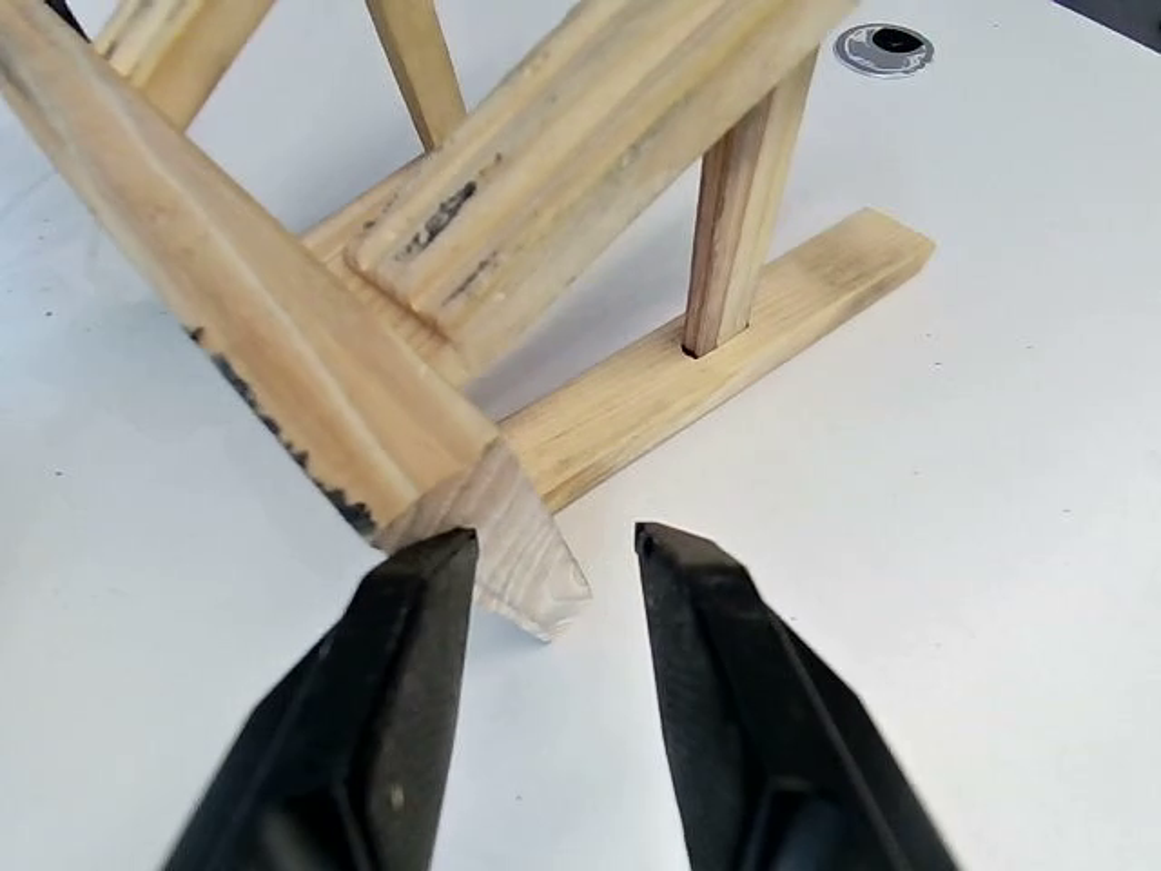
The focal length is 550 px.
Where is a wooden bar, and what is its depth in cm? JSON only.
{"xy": [748, 164], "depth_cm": 16.0}
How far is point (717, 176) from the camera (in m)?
0.17
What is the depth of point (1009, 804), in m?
0.15
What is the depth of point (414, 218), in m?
0.11
